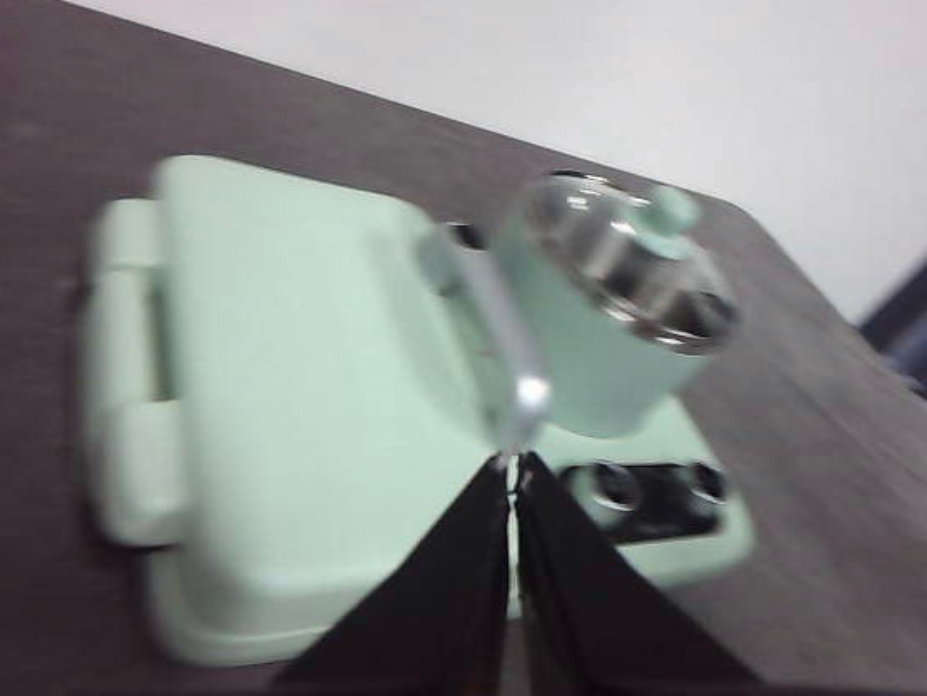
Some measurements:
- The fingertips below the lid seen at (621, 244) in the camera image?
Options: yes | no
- yes
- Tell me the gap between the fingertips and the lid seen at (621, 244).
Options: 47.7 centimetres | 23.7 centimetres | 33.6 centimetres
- 33.6 centimetres
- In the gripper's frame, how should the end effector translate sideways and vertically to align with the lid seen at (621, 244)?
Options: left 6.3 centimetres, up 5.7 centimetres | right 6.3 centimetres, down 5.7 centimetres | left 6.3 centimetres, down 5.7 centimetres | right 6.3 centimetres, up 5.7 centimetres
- right 6.3 centimetres, down 5.7 centimetres
